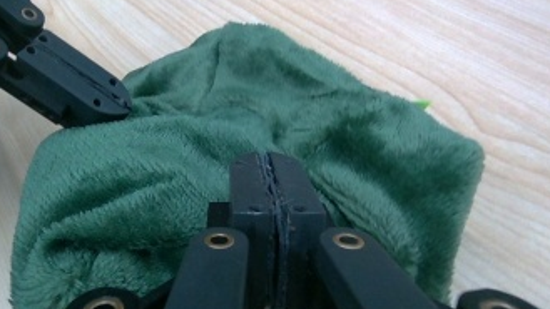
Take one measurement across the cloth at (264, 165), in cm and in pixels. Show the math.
Actual size ~ 13.5 cm
Endpoints: (25, 179), (482, 153)
Apparent size = sqrt((482 - 25)**2 + (179 - 153)**2) = 458 px
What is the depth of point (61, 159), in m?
0.097
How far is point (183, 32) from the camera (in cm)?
27.1
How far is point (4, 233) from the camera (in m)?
0.202
